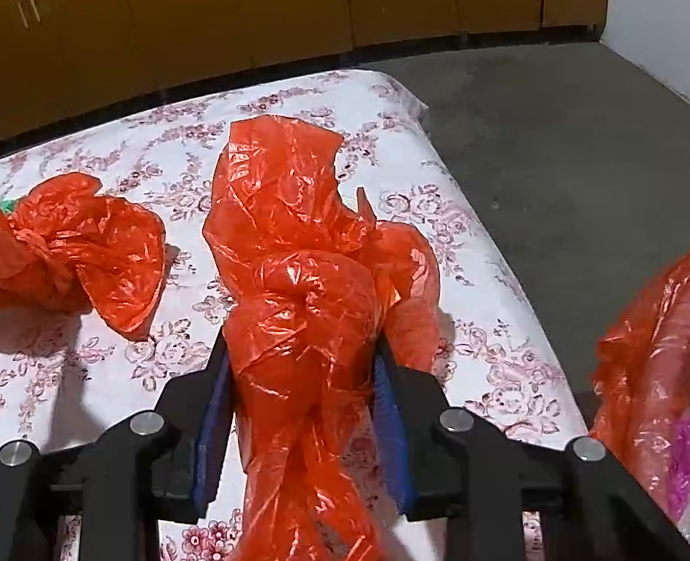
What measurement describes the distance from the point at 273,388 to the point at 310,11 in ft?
5.122

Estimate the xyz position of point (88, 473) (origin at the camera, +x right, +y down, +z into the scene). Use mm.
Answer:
(-43, 35, 64)

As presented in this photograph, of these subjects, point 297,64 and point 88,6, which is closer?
point 88,6

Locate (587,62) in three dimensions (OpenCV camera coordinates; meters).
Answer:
(0.981, -0.814, 1.428)

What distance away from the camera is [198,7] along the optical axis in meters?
1.249

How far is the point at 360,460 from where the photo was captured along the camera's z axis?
15.9 centimetres

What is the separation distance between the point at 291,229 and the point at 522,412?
0.116m

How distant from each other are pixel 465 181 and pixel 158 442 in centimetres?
105.7

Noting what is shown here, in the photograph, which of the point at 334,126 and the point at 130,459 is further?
the point at 334,126

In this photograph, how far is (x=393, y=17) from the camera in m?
1.405

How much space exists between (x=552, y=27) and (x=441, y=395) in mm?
2019

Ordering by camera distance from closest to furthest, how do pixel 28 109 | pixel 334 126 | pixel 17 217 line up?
1. pixel 17 217
2. pixel 334 126
3. pixel 28 109

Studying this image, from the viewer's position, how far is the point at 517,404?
0.545ft

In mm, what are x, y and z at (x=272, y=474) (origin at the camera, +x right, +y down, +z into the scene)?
(-16, 46, 98)

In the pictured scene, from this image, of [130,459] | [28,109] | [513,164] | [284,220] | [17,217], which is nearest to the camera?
[130,459]

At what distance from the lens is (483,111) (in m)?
1.236

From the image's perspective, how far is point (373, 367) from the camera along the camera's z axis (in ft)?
0.363

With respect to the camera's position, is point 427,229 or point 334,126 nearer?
point 427,229

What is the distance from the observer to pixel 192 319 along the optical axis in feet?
0.688

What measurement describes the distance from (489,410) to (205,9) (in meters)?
1.542

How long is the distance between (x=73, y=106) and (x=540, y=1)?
189.8 cm

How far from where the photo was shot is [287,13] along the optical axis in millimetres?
1330

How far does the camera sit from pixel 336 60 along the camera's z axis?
1531 mm
